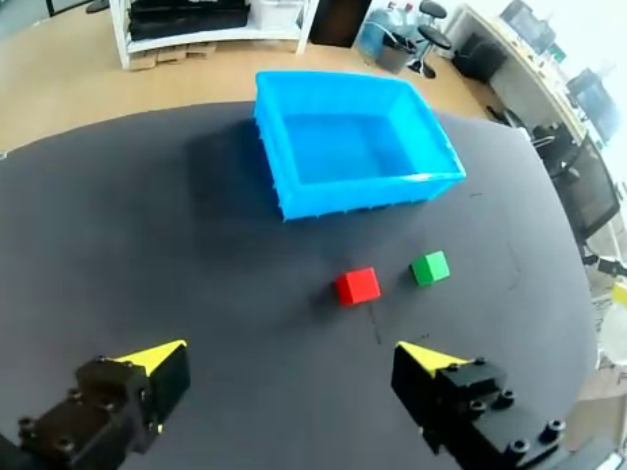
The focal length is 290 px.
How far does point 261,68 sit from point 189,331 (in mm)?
1613

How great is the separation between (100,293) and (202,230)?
0.405 ft

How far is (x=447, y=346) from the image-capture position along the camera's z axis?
29.6cm

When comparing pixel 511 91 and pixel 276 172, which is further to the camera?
pixel 511 91

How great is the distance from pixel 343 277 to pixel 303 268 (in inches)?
1.67

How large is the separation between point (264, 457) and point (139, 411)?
0.21m

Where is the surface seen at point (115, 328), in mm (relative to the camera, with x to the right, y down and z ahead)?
(-180, 86, 204)

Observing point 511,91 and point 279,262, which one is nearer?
point 279,262

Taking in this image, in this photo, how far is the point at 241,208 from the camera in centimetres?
29.1

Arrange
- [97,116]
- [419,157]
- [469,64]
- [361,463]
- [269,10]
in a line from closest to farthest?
[361,463] < [419,157] < [97,116] < [269,10] < [469,64]

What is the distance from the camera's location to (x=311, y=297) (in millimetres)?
274

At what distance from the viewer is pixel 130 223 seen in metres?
0.25

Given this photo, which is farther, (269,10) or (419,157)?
(269,10)

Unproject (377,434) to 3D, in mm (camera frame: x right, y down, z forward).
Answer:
(71, 204, 236)

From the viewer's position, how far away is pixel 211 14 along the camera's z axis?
3.873 ft

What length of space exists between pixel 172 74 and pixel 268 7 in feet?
2.21

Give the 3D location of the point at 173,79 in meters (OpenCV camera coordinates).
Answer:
(-0.738, -0.859, 1.240)

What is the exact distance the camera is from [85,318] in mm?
196

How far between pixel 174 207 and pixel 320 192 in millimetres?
153

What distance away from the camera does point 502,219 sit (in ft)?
1.37

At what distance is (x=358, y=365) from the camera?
26.0 centimetres

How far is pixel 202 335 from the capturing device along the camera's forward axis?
9.02 inches

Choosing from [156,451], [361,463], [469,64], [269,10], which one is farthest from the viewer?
[469,64]
